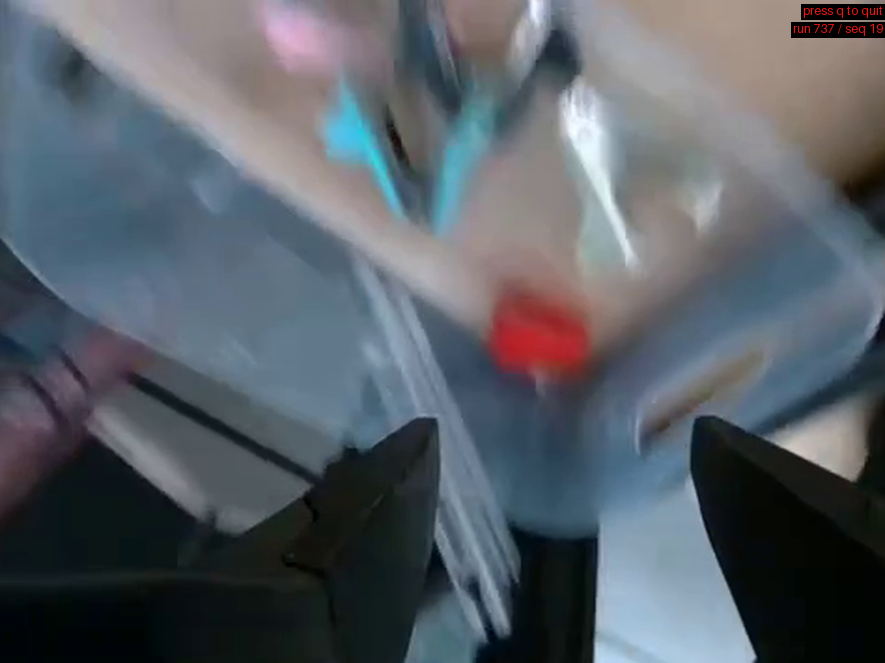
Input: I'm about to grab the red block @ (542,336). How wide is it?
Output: 1.7 inches.
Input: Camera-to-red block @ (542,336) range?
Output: 10.4 inches.
